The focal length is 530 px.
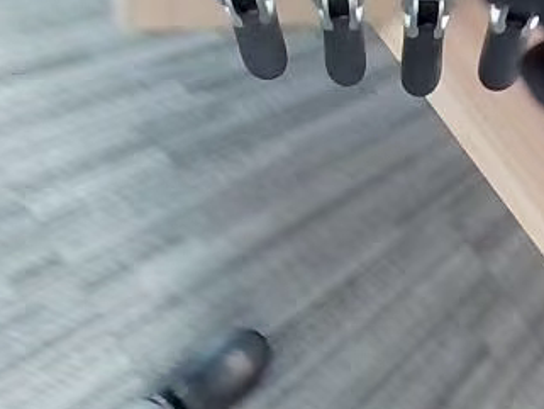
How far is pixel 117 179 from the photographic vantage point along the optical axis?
68.6cm

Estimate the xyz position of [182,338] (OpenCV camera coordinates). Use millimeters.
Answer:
(-98, 152, 636)

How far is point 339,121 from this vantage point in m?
0.806

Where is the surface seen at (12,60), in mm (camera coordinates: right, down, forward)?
(-314, -179, 721)

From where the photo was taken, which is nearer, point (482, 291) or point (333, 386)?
point (333, 386)

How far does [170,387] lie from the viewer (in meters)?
0.615

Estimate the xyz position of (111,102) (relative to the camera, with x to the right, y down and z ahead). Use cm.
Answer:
(-20.0, -13.0, 72.1)

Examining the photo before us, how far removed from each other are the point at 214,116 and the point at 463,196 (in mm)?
431

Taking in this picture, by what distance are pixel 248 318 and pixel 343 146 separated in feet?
0.964

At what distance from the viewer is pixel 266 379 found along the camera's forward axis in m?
0.636

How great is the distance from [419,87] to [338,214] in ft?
1.820

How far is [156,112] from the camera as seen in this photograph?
28.59 inches

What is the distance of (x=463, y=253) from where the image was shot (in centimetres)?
81.7

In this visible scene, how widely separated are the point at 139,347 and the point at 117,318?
41 millimetres

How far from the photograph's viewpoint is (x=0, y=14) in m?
0.742

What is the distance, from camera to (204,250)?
67.7 centimetres

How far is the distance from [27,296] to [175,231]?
16.3 cm

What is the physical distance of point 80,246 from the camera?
2.138ft

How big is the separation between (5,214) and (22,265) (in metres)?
0.062

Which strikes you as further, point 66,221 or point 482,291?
point 482,291

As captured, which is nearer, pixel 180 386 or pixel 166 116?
pixel 180 386
